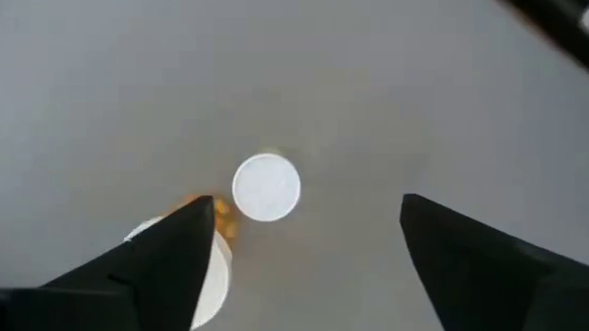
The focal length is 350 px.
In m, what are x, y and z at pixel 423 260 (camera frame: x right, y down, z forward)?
(0.035, 0.026, 0.095)

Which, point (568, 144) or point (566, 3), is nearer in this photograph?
point (566, 3)

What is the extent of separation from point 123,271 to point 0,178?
186mm

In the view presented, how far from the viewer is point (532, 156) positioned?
20.2cm

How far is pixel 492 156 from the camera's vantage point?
20.1 cm

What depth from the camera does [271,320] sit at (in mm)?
208

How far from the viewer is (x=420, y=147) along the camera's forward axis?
0.199 m

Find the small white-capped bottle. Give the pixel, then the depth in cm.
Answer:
(267, 188), 13.5 cm

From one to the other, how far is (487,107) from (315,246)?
0.126 m

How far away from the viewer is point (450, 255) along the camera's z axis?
0.271ft

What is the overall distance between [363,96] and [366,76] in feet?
0.035

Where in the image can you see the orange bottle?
(211, 255)

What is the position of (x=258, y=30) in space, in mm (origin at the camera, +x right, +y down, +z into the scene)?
(-20, -74, 186)

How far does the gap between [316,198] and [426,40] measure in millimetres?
107

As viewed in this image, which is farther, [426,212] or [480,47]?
[480,47]

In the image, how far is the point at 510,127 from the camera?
19.9 centimetres

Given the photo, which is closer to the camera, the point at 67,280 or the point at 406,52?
the point at 67,280

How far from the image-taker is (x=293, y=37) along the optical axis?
187 millimetres

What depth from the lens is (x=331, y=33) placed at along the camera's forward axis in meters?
0.188
